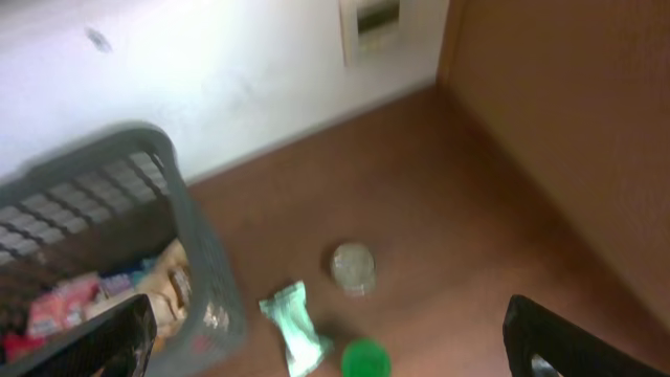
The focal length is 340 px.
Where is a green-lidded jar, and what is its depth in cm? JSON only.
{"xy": [366, 360], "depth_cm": 50.9}
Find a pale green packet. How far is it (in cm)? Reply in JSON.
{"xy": [285, 308], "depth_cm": 52.3}
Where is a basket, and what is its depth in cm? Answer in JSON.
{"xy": [98, 207], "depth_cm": 49.7}
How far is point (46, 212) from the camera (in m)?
0.461
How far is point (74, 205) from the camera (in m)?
0.475
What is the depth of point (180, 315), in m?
0.495
